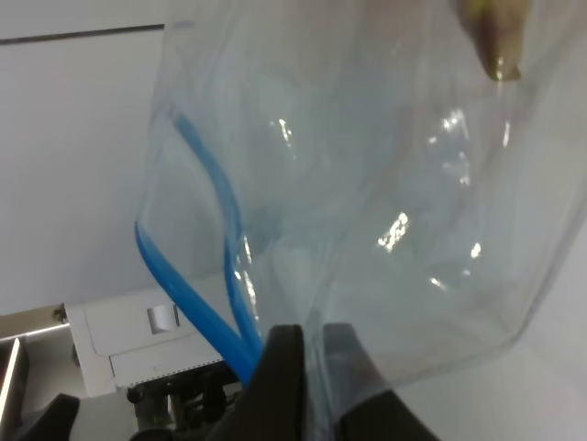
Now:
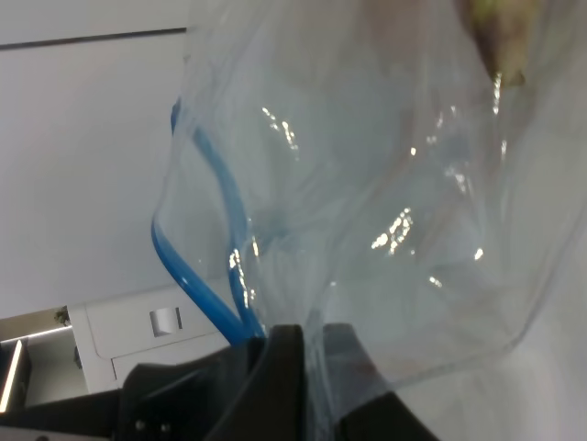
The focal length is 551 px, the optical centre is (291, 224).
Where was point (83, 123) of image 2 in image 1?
[78, 120]
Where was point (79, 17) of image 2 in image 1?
[72, 14]
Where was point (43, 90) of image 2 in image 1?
[37, 87]
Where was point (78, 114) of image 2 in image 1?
[73, 111]
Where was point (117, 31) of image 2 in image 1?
[111, 27]
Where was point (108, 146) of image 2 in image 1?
[103, 143]
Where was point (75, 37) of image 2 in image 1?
[69, 33]
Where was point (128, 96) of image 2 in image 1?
[123, 92]
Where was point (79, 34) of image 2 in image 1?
[73, 30]
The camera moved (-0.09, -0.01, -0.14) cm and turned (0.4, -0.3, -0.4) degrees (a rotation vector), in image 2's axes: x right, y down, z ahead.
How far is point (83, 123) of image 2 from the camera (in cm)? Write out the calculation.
Same point in image 1: (78, 120)
Lens distortion: small
Corrected for the turn = (78, 120) rotated by (-0.4, 0.3, 0.4) degrees = (82, 123)
Disparity in x = 82 - 83 = -1 px, too small to triangulate
Estimated depth ≈ 73.6 cm
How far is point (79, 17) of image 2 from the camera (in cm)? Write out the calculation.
Same point in image 1: (72, 14)
Lens distortion: small
Corrected for the turn = (72, 14) rotated by (-0.4, 0.3, 0.4) degrees = (77, 17)
Disparity in x = 77 - 79 = -2 px, too small to triangulate
Estimated depth ≈ 65.1 cm
